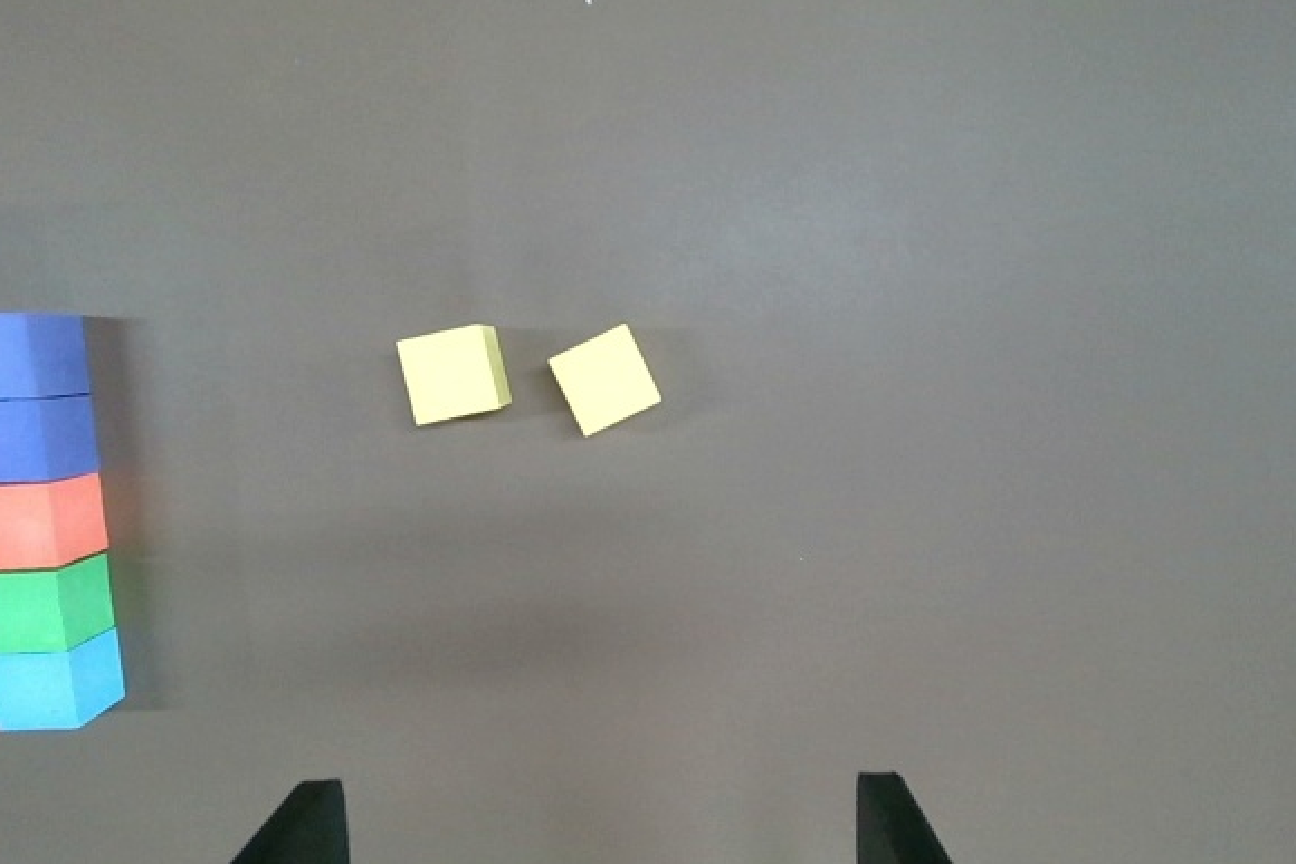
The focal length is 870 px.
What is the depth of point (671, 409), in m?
0.675
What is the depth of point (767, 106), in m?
0.643
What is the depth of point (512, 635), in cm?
70.0
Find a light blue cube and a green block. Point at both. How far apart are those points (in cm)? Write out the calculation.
Light blue cube: at (45, 690), depth ≈ 64.3 cm
Green block: at (32, 608), depth ≈ 63.4 cm
Difference in the image plane ≈ 6.4 cm
Depth difference = 64.3 - 63.4 = 0.9 cm
Total distance = √(difference in the image plane² + depth difference²) = √(6.4² + 0.9²) = 6.5 cm
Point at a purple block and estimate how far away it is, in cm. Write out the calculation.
Location: (7, 356)
Opposite edges: (16, 313), (16, 398)
Apparent size = 398 - 313 = 85 px
Real size ≈ 6.0 cm
Distance = focal length · real size / apparent size = 870 · 6.0 / 85 = 61.4 cm
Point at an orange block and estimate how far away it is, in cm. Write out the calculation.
Location: (25, 528)
Opposite edges: (32, 485), (41, 567)
Apparent size = √((41 - 32)² + (567 - 485)²) = 82 px
Real size ≈ 6.1 cm
Distance = focal length · real size / apparent size = 870 · 6.1 / 82 = 64.7 cm
